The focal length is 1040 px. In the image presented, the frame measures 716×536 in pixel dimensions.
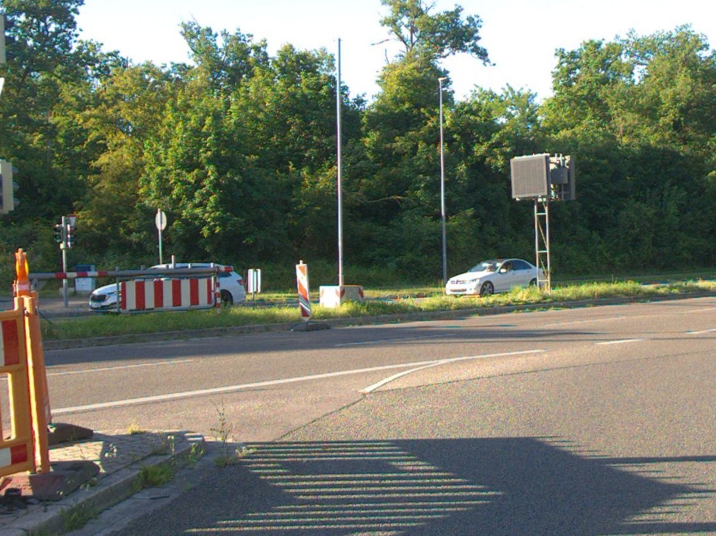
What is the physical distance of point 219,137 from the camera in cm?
5102

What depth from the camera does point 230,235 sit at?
164ft

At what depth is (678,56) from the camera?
2834 inches

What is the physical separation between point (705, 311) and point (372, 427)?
687 inches

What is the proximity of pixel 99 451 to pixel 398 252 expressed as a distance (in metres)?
47.3

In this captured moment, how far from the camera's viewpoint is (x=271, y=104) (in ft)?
196

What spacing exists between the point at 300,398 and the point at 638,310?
15860mm

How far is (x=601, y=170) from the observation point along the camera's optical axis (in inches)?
2633

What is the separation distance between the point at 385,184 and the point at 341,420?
49613 millimetres

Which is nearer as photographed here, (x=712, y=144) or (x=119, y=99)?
(x=119, y=99)

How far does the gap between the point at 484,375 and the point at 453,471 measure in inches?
209

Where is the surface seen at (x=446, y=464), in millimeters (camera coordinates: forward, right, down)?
(7434, 631, 1333)

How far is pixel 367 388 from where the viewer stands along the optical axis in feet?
38.3

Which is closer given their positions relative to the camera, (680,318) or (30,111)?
(680,318)

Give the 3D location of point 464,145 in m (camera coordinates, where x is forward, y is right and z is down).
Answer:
(60.90, 6.25, -6.85)

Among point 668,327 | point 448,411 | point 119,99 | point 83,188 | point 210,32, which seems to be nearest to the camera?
point 448,411

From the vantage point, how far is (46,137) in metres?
67.5

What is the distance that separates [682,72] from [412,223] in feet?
84.6

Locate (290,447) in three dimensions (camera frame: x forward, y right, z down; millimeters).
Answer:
(8102, -516, 1315)

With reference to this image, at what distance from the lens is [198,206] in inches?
1972

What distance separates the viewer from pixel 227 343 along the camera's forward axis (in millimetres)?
18605

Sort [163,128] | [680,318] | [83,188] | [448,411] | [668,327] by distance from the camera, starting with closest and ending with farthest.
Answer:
[448,411], [668,327], [680,318], [163,128], [83,188]

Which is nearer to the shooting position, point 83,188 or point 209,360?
point 209,360
